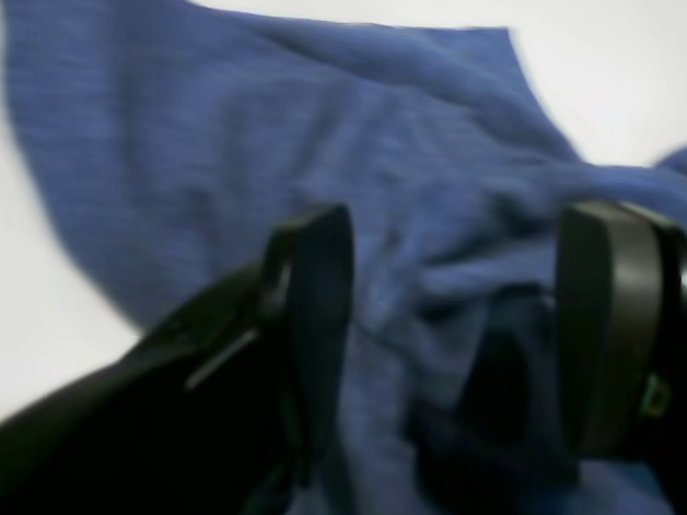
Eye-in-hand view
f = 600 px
From where this photo was taken, how far away is the point at <24, 126> in inches? Return JSON. Answer: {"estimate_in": 8}
Let me know the depth of the point at <361, 63>. Measure in inches. Return JSON. Answer: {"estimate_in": 9}
From the point at <362, 128>, how far is the point at <243, 45> in inches? Return JSON. Answer: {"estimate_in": 2}
What's the camera's distance to the point at <362, 128> in inches? Return JSON. Answer: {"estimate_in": 9}
Who's closer to the camera, the point at <243, 45> or the point at <135, 157>? Return JSON. Answer: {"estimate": "point at <135, 157>"}
Camera distance of the point at <49, 220> in inches? Return JSON. Answer: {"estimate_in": 8}
